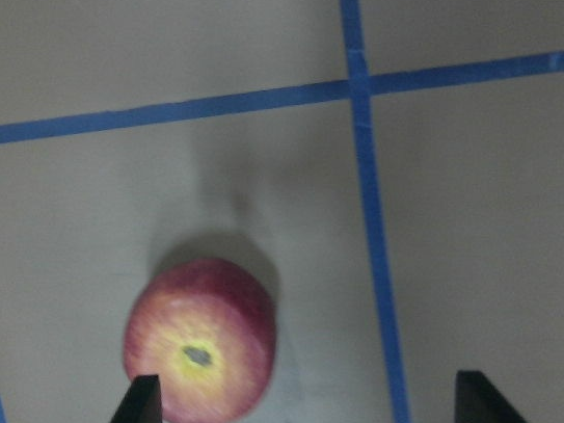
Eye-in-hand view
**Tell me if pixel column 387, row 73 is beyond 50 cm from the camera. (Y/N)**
N

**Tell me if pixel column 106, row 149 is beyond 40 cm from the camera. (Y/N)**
N

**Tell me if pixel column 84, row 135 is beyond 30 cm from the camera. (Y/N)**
N

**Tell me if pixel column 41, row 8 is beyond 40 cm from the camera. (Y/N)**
N

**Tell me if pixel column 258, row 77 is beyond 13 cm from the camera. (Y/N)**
Y

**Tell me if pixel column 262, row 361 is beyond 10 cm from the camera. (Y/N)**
Y

